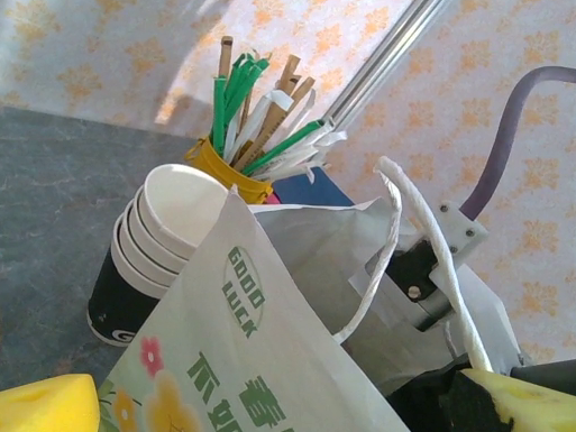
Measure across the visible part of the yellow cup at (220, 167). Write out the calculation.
Actual size ~ 10.6 cm
Opposite edges: (193, 148), (266, 199)
Size in the image = sqrt((266 - 193)**2 + (199 - 148)**2) = 89 px
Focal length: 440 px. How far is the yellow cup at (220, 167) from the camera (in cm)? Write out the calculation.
Distance = focal length * actual size / size in the image = 440 * 10.6 / 89 = 52.4 cm
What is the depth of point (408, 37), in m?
0.779
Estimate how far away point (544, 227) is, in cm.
65.3
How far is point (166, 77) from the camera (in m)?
0.645
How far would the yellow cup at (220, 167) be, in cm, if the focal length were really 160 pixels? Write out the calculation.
Distance = focal length * actual size / size in the image = 160 * 10.6 / 89 = 19.1 cm
